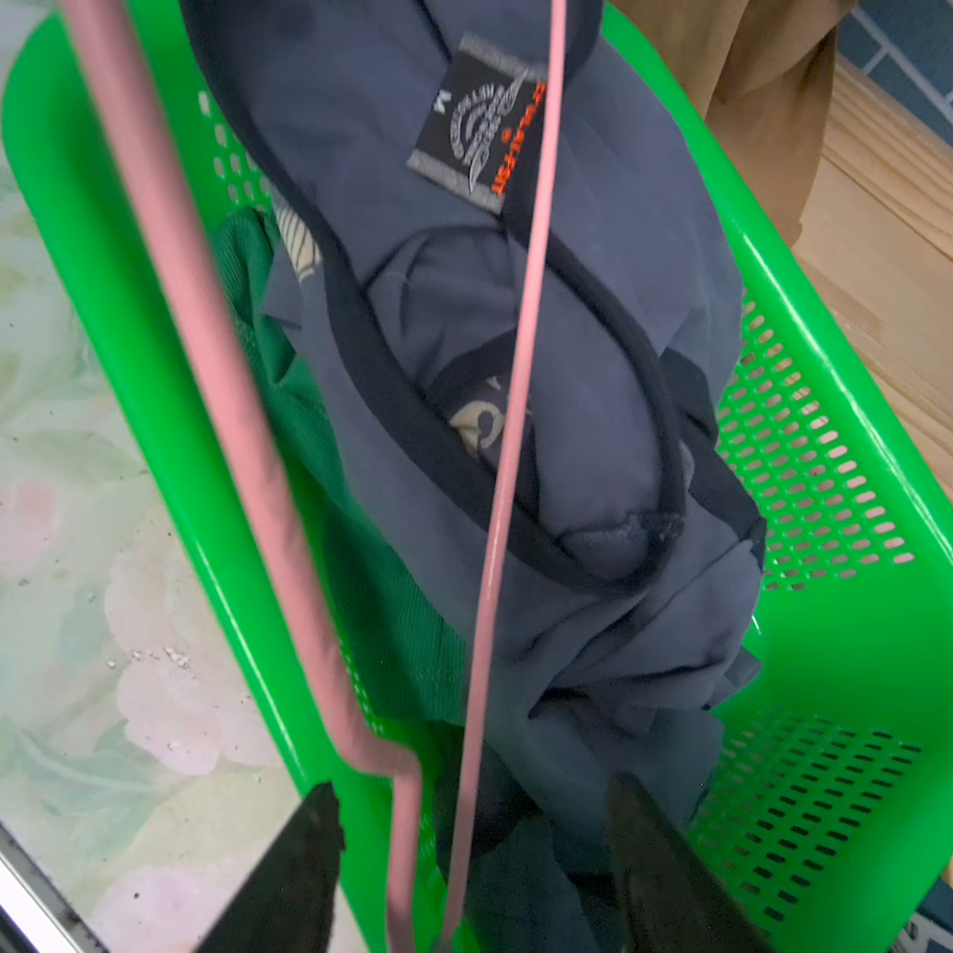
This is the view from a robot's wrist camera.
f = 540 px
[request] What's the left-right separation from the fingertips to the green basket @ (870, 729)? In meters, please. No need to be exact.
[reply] 0.17 to the right
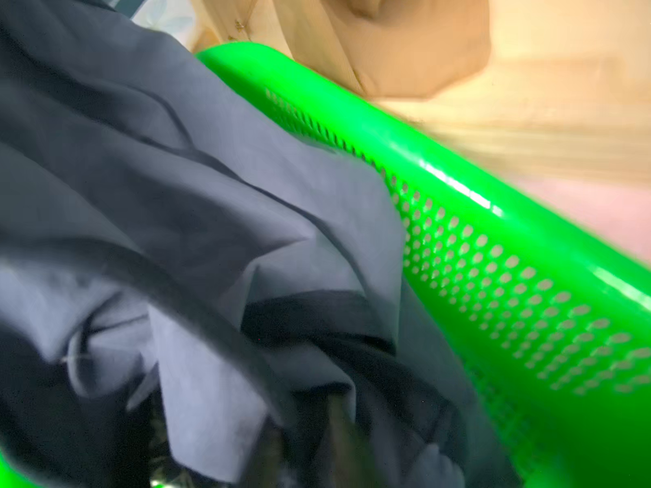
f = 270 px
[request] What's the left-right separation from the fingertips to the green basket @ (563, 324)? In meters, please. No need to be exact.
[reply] 0.12 to the right
